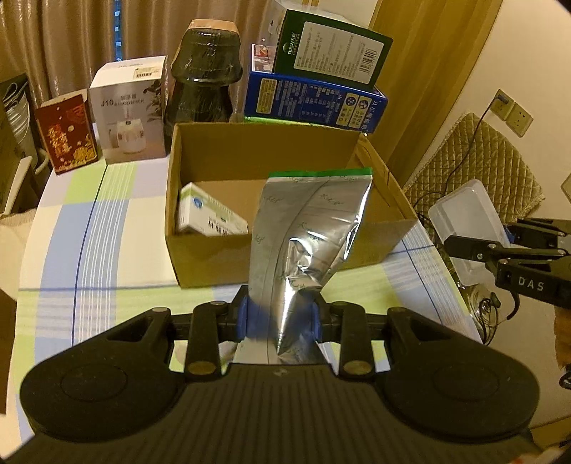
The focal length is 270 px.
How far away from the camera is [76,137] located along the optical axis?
0.375 metres

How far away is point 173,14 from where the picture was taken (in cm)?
90.5

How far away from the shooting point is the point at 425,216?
940 millimetres

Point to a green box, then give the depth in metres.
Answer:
(328, 46), 0.379 metres

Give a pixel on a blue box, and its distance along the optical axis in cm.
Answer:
(314, 101), 46.5 cm

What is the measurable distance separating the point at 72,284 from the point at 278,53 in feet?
1.633

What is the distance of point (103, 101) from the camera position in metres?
0.349

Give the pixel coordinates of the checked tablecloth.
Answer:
(89, 232)

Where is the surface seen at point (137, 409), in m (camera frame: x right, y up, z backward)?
(-0.030, -0.038, -0.040)

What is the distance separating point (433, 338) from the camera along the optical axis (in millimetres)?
71

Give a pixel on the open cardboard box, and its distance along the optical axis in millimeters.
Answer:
(199, 257), 292 millimeters

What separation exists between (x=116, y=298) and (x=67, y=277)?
0.326ft

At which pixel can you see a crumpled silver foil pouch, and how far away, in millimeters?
[307,232], 142 millimeters

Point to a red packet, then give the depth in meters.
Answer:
[67, 133], 0.356 meters

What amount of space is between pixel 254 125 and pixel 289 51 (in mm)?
147

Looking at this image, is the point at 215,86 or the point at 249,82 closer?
the point at 215,86

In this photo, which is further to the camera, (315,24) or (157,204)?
(157,204)

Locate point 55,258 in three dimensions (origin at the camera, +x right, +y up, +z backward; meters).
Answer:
(-0.368, -0.052, -0.319)

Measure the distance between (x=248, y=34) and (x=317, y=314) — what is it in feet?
4.792

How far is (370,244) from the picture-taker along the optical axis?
368 millimetres

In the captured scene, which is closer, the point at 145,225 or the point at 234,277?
the point at 234,277

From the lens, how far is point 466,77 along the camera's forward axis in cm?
69.4

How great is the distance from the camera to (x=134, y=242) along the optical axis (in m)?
0.378
